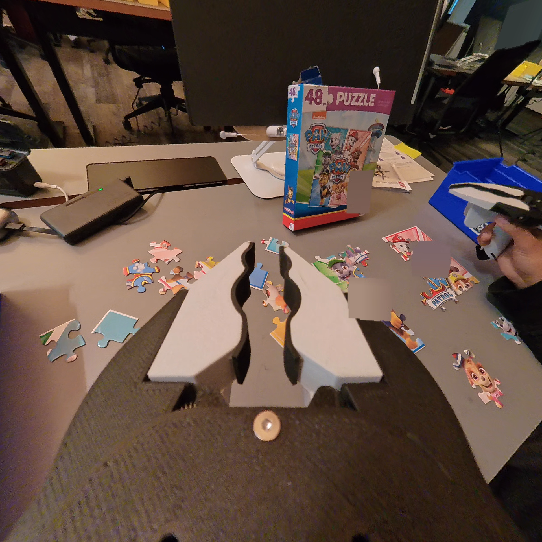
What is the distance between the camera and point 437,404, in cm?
Close to 5.8 centimeters.
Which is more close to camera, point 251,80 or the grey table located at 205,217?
Point 251,80, I think.
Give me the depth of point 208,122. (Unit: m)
Approximately 0.325 meters.
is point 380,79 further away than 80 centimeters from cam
no
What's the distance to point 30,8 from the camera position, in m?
It's roughly 0.978 meters from the lens.
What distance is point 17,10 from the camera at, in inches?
Close to 88.2 inches.
